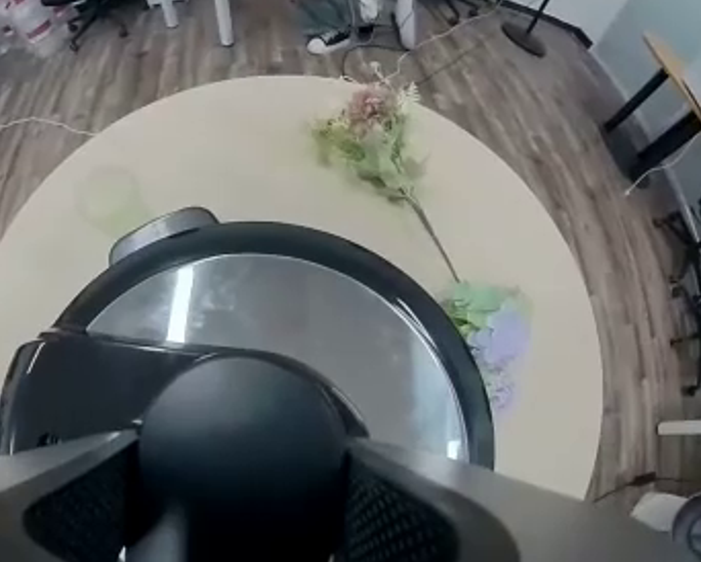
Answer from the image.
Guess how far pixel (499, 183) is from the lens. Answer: 52.8 centimeters
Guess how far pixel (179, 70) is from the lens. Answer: 144.5 centimeters
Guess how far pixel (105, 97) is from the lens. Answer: 129.1 centimeters
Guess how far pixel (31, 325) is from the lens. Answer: 27.6 centimeters
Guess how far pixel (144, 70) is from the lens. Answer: 140.7 centimeters
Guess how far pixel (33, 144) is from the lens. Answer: 109.2 centimeters
